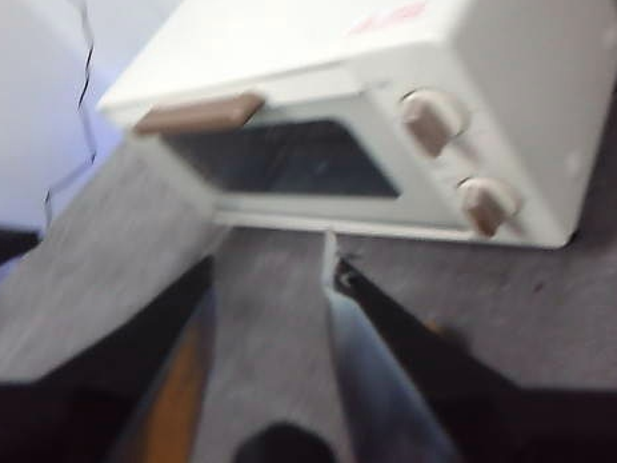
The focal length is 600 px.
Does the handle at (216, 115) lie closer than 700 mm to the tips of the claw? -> yes
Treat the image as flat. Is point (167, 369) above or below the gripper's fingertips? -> below
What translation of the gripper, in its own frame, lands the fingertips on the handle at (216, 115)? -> left 38 mm, then down 47 mm, then forward 264 mm
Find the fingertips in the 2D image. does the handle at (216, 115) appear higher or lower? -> higher
